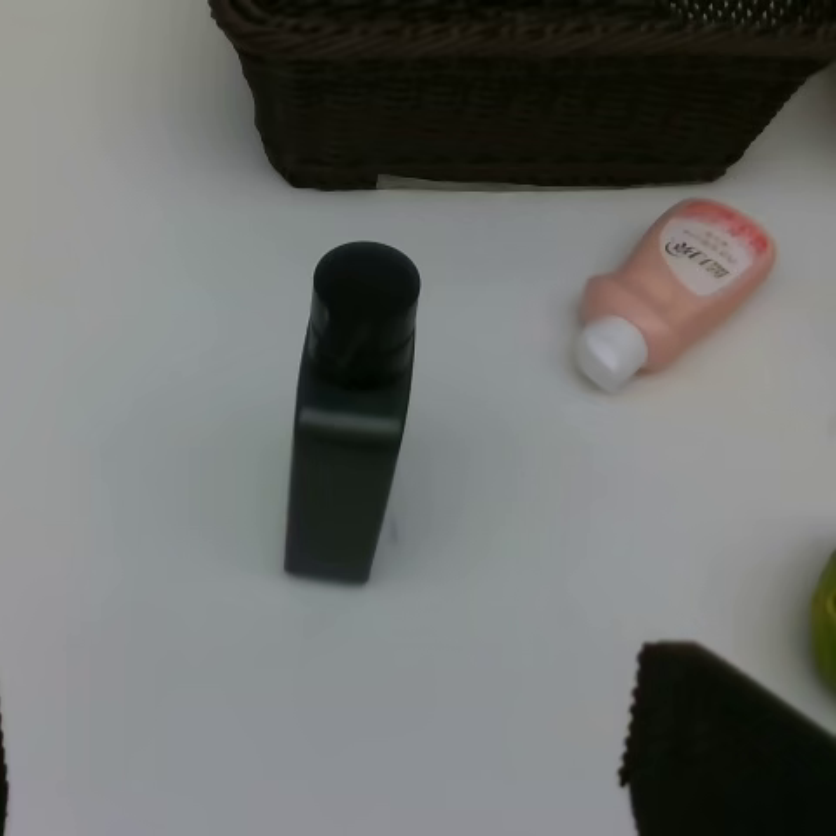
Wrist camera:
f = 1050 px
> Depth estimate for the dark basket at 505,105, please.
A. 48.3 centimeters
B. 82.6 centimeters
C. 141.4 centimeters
A. 48.3 centimeters
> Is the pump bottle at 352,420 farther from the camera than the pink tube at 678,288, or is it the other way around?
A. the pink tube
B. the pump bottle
A. the pink tube
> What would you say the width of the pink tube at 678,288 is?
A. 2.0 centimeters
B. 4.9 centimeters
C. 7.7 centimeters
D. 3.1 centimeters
B. 4.9 centimeters
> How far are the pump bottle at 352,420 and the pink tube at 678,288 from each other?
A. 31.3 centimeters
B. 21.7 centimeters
B. 21.7 centimeters
